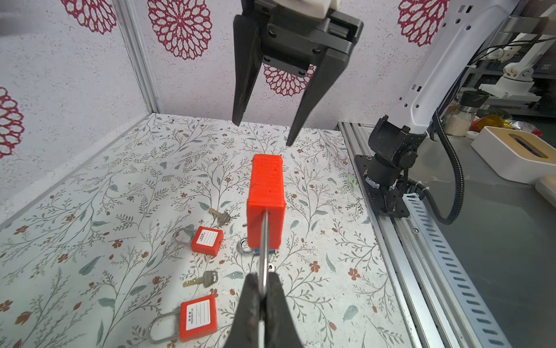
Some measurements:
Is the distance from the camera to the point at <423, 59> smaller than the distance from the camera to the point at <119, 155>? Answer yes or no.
Yes.
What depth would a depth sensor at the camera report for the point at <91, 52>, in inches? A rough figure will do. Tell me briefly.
Its depth is about 22 in.
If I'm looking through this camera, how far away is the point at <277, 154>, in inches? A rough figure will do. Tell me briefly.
Around 22 in.
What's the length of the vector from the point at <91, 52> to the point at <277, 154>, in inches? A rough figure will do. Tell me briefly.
Roughly 23 in in a straight line.
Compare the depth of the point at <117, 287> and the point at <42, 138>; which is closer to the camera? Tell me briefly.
Pretty sure it's the point at <117, 287>.
